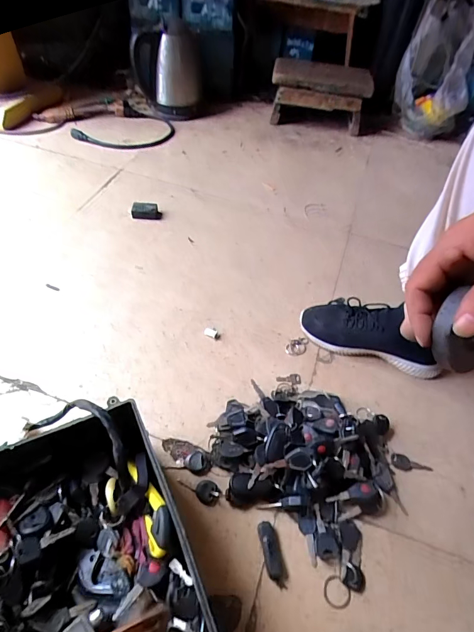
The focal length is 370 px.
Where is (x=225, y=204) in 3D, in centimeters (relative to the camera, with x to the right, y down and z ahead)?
(-2.7, -27.1, 90.9)

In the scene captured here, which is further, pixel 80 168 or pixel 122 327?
pixel 80 168

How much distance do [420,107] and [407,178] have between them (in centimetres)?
36.1

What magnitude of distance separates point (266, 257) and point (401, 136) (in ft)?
2.630

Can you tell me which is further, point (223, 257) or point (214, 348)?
point (223, 257)

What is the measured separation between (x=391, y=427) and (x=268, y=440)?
0.678 feet

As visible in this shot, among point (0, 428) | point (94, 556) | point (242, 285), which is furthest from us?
point (242, 285)

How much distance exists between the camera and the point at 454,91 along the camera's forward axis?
1207 mm

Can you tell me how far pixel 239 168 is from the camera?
0.998 meters

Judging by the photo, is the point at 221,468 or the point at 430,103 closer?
the point at 221,468

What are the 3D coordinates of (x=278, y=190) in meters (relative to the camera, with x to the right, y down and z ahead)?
(0.105, -0.323, 0.959)

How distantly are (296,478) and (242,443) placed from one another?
3.41 inches

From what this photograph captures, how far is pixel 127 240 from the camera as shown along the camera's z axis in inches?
31.80

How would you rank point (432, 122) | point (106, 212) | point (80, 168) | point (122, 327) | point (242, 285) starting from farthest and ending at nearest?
point (432, 122) → point (80, 168) → point (106, 212) → point (242, 285) → point (122, 327)

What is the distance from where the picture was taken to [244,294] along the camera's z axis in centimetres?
73.4

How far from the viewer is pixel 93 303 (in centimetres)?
68.8

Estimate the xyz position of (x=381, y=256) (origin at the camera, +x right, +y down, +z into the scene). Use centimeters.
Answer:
(32.3, -13.4, 83.3)

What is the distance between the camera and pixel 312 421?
1.821ft

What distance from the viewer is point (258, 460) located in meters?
0.514

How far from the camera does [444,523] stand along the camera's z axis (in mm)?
503

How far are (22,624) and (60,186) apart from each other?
32.86 inches

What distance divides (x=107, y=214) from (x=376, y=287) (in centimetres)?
60.5

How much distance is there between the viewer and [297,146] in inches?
44.90
